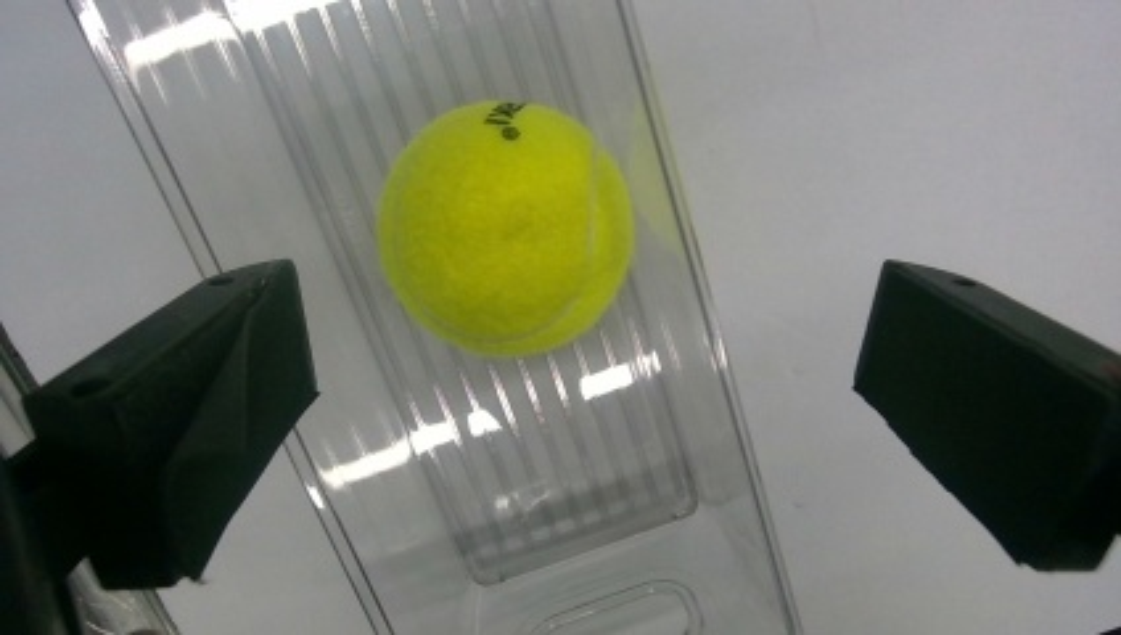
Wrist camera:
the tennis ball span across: 61 millimeters
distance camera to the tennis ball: 126 millimeters
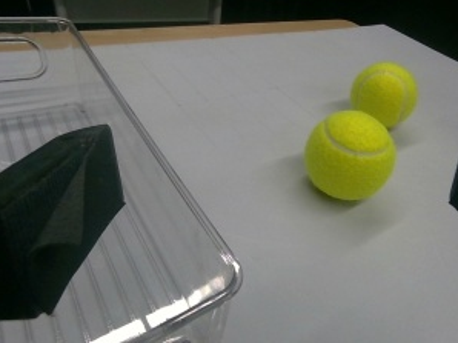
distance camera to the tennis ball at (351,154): 224 millimeters
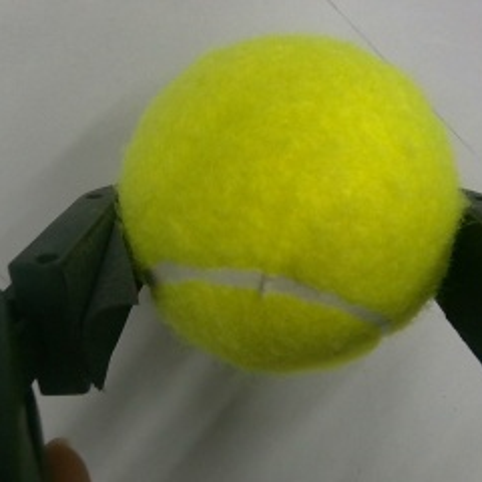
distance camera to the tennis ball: 58 millimeters
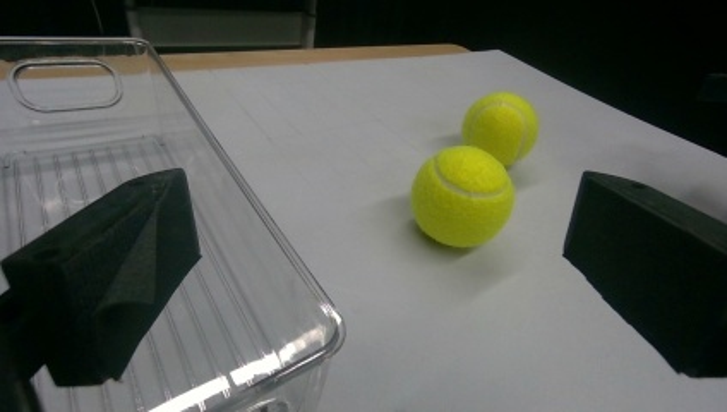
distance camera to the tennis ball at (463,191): 221 millimeters
